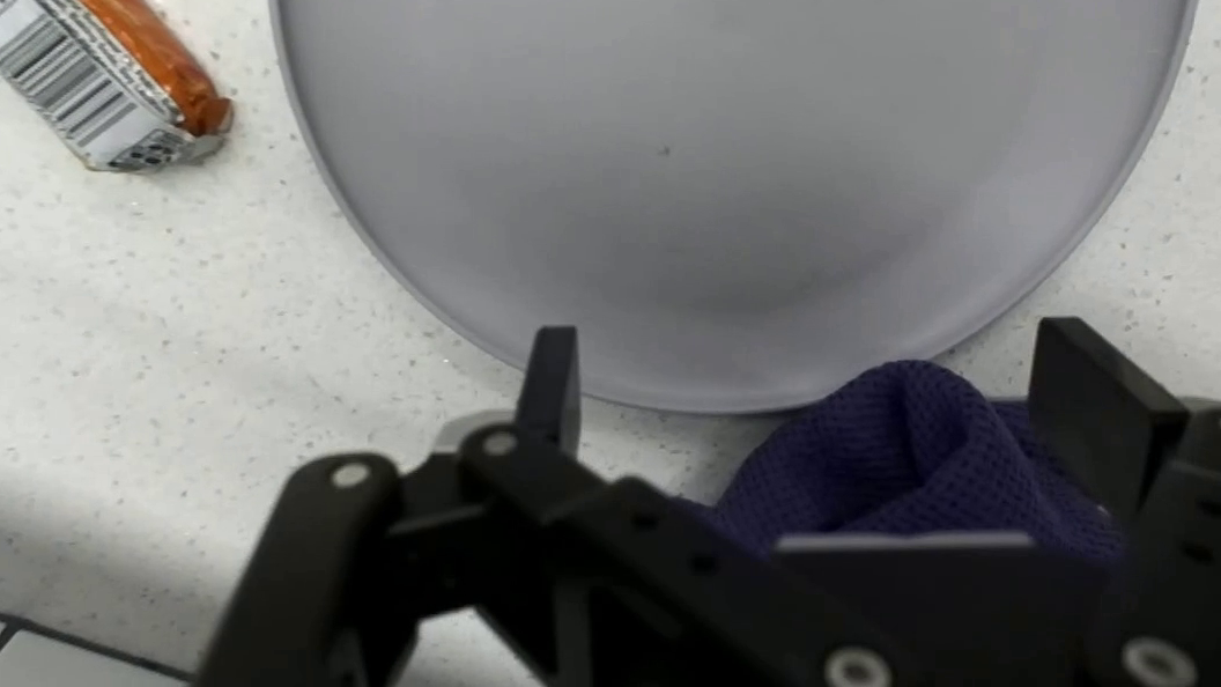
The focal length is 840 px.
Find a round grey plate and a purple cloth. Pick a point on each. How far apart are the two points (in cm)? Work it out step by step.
Round grey plate: pixel (729, 98), depth: about 26.6 cm
Purple cloth: pixel (903, 459), depth: about 27.9 cm
Offset across the image: about 13.1 cm
Depth offset = 27.9 - 26.6 = 1.3 cm
Total distance = sqrt(offset across the image^2 + depth offset^2) = sqrt(13.1^2 + 1.3^2) = 13.2 cm
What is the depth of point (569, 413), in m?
0.13
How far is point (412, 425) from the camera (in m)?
0.32
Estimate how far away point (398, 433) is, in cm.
32.4
